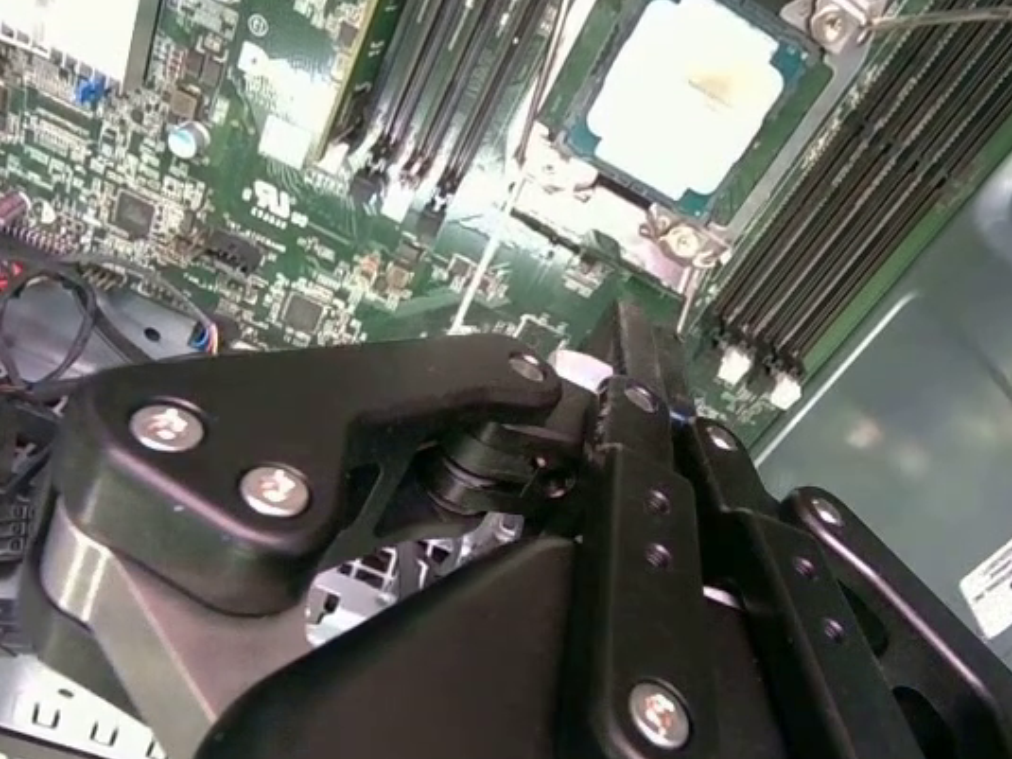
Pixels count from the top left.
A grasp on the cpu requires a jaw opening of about 4cm.
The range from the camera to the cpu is 20cm.
